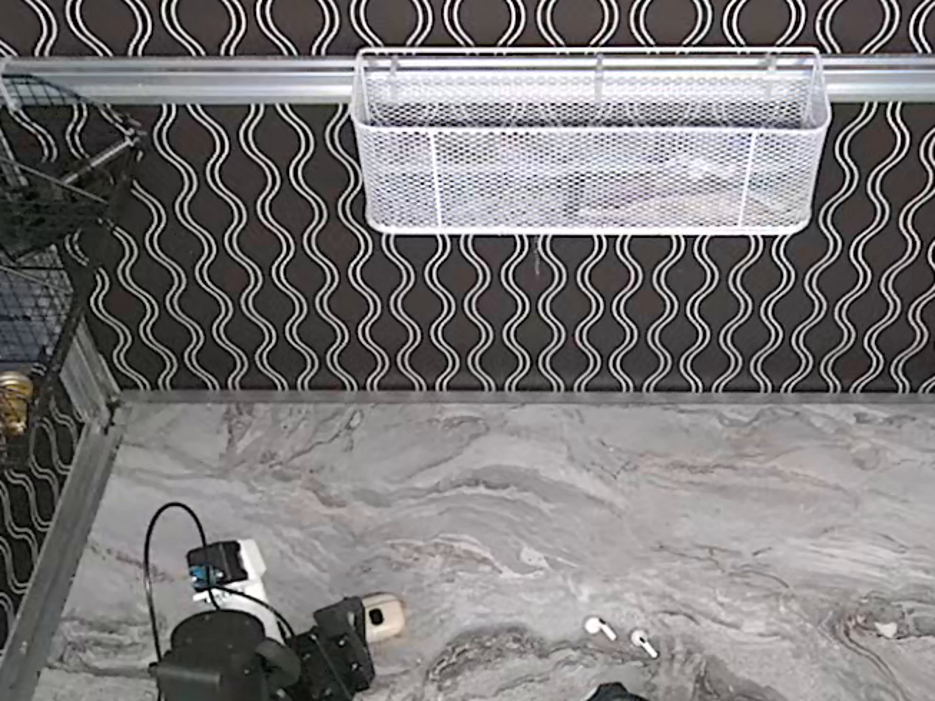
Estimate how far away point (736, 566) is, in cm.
108.4
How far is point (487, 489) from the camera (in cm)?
114.5
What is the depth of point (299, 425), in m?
1.210
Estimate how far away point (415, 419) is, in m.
1.212
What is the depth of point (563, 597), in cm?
106.6
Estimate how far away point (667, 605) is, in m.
1.057
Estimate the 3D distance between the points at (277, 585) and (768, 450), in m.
0.549
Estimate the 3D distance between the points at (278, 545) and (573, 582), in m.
0.307
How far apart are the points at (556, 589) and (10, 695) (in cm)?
54.1
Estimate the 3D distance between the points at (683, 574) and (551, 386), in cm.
31.4
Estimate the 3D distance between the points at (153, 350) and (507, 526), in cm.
47.0
